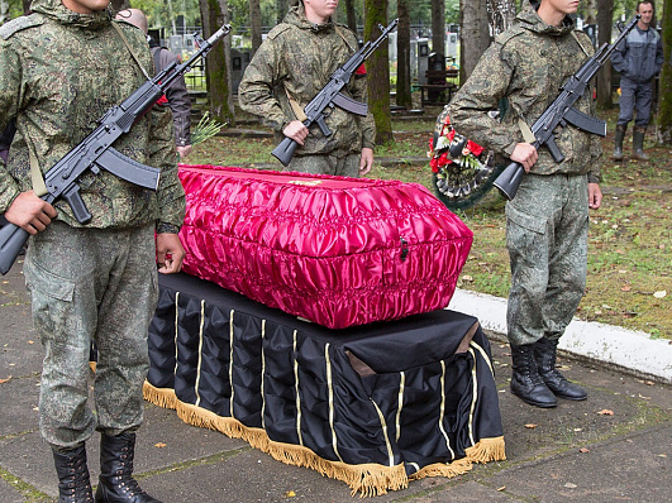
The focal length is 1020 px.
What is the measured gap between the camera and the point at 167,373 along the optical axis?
220 inches

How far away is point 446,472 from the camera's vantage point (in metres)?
4.61

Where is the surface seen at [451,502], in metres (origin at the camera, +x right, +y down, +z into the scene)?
(0.48, 1.05, 4.31)

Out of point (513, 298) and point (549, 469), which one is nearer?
point (549, 469)

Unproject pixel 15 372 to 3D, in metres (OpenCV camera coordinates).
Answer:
(-1.93, 0.73, 6.22)

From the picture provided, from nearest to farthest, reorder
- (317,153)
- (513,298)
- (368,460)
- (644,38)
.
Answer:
(368,460)
(513,298)
(317,153)
(644,38)

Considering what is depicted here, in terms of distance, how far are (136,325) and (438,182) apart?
23.4 feet

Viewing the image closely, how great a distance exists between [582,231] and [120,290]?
265cm

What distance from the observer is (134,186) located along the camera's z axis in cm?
394

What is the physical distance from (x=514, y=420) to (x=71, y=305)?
8.06 feet

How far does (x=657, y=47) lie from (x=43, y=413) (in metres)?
11.9

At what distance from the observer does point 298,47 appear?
678 cm

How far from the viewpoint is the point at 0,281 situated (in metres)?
8.70

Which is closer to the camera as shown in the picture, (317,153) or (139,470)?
(139,470)

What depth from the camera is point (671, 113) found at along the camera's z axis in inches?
635

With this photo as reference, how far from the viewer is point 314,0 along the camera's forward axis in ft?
21.6

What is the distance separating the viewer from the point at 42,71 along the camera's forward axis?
12.4ft

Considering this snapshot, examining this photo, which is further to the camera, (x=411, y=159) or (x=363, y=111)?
(x=411, y=159)

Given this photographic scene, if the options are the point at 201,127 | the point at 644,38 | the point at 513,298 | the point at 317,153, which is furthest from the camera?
the point at 201,127

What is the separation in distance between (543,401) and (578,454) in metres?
0.65

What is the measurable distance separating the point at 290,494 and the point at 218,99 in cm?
1671

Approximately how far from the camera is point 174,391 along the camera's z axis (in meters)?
5.56

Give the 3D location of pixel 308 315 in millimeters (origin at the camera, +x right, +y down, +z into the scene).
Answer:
(-128, 293, 4708)
